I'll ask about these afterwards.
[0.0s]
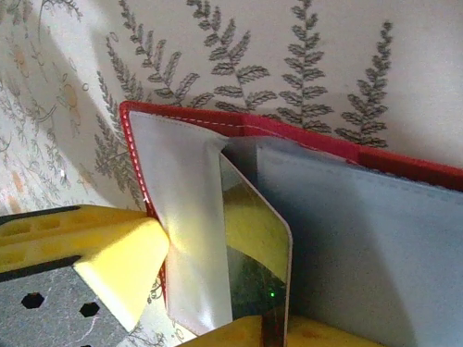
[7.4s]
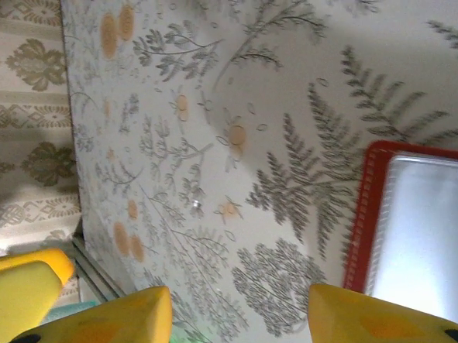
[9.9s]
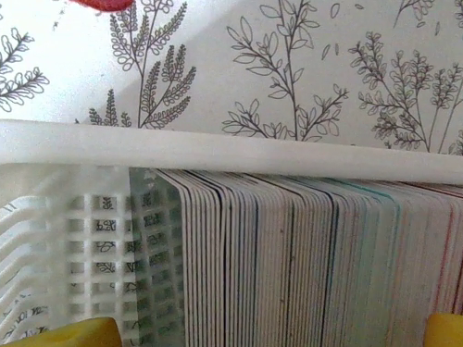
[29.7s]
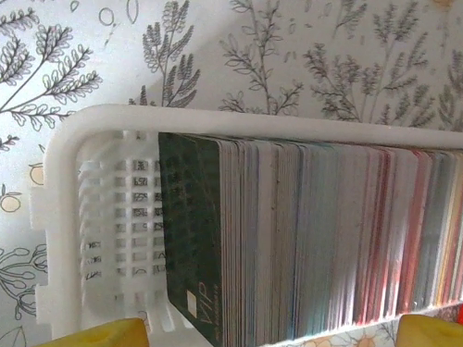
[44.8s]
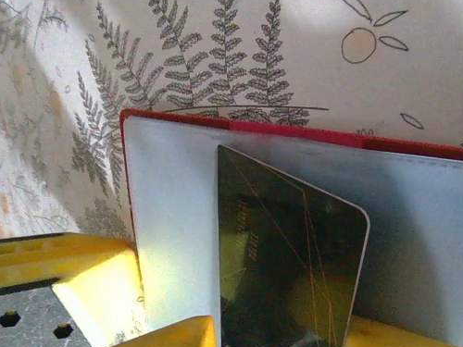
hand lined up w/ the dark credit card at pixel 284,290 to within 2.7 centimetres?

Yes

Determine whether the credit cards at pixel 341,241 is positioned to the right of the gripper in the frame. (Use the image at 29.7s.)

Yes

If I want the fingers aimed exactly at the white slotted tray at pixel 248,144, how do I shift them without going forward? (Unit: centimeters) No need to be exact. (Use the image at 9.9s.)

Left: 1 centimetre, up: 5 centimetres

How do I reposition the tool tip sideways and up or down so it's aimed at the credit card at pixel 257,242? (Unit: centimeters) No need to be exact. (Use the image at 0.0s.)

Left: 0 centimetres, up: 2 centimetres

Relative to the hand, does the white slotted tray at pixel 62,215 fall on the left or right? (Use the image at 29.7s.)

Left

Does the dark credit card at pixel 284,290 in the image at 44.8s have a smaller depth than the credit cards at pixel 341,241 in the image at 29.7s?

Yes

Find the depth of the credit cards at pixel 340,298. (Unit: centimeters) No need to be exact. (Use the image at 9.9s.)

Around 8 centimetres

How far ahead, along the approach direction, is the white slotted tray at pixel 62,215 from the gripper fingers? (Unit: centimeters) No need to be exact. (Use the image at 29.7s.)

Around 4 centimetres

